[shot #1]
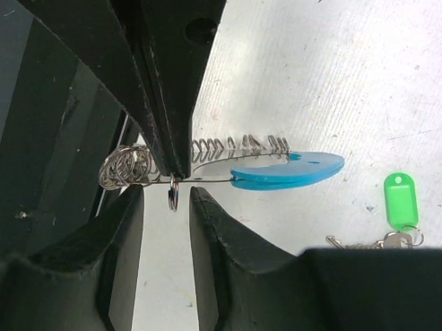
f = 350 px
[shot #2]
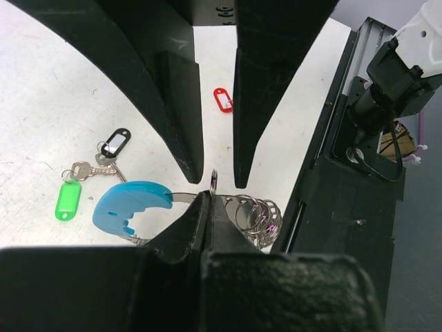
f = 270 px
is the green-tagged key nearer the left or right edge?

left

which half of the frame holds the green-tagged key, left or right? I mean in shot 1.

right

